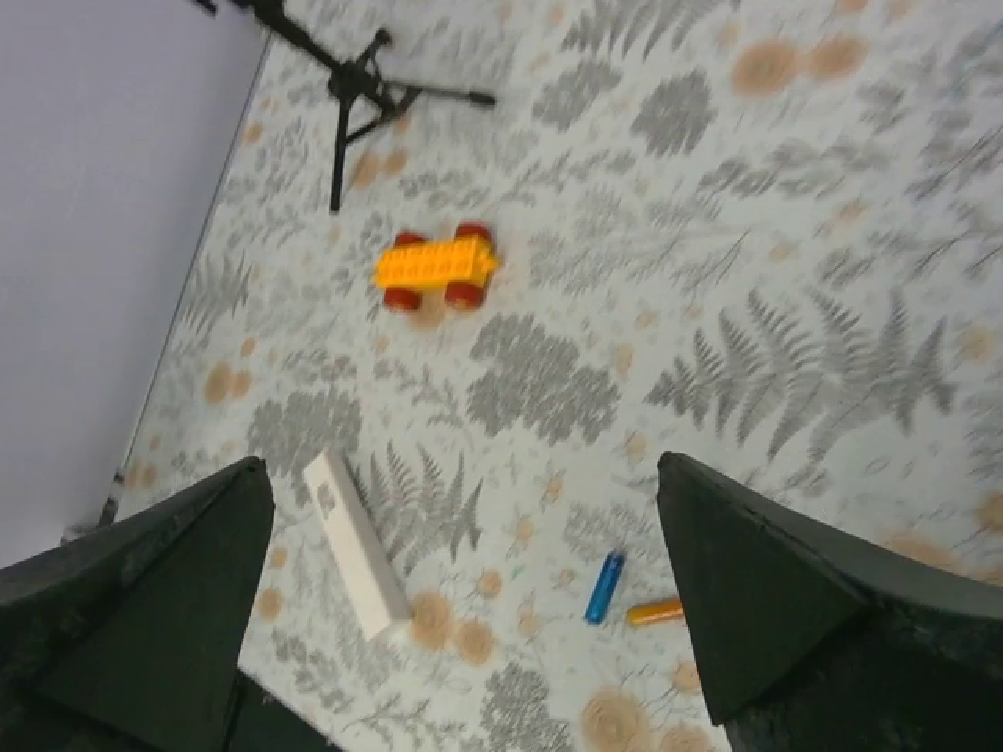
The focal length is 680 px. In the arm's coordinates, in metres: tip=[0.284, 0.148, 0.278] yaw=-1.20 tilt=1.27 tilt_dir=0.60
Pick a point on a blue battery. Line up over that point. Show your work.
Blue battery: at (611, 567)
Going straight down, the gripper lands at: (776, 548)
Offset right in the image ≈ -0.091 m
Offset up in the image ≈ -0.006 m
Image right, in the arm's axes = (cos(yaw), sin(yaw)) = (cos(-1.20), sin(-1.20)) = (0.362, -0.932)
Image up, in the arm's axes = (-sin(yaw), cos(yaw)) = (0.932, 0.362)
Move = offset right × image right + offset up × image up = -0.091 × (0.362, -0.932) + (-0.006) × (0.932, 0.362) = (-0.039, 0.083) m
Target = tip + move = (0.284, 0.148) + (-0.039, 0.083) = (0.245, 0.231) m
Length of the move = √((-0.039)² + 0.083²) = 0.092 m
Lined up before moving (within 0.02 m)? 0.092 ≥ 0.02, so no
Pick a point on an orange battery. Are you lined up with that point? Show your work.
Orange battery: at (644, 618)
Going straight down, the gripper lands at: (776, 548)
Offset right in the image ≈ -0.074 m
Offset up in the image ≈ -0.035 m
Image right, in the arm's axes = (cos(yaw), sin(yaw)) = (cos(-1.20), sin(-1.20)) = (0.362, -0.932)
Image up, in the arm's axes = (-sin(yaw), cos(yaw)) = (0.932, 0.362)
Move = offset right × image right + offset up × image up = -0.074 × (0.362, -0.932) + (-0.035) × (0.932, 0.362) = (-0.059, 0.056) m
Target = tip + move = (0.284, 0.148) + (-0.059, 0.056) = (0.225, 0.204) m
Length of the move = √((-0.059)² + 0.056²) = 0.081 m
Lined up (within 0.02 m)? 0.081 ≥ 0.02, so no
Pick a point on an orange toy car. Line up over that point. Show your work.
Orange toy car: at (422, 265)
Going straight down, the gripper lands at: (776, 548)
Offset right in the image ≈ -0.220 m
Offset up in the image ≈ 0.224 m
Image right, in the arm's axes = (cos(yaw), sin(yaw)) = (cos(-1.20), sin(-1.20)) = (0.362, -0.932)
Image up, in the arm's axes = (-sin(yaw), cos(yaw)) = (0.932, 0.362)
Move = offset right × image right + offset up × image up = -0.220 × (0.362, -0.932) + 0.224 × (0.932, 0.362) = (0.129, 0.286) m
Target = tip + move = (0.284, 0.148) + (0.129, 0.286) = (0.413, 0.434) m
Length of the move = √(0.129² + 0.286²) = 0.314 m
Lined up before moving (within 0.02 m)? 0.314 ≥ 0.02, so no
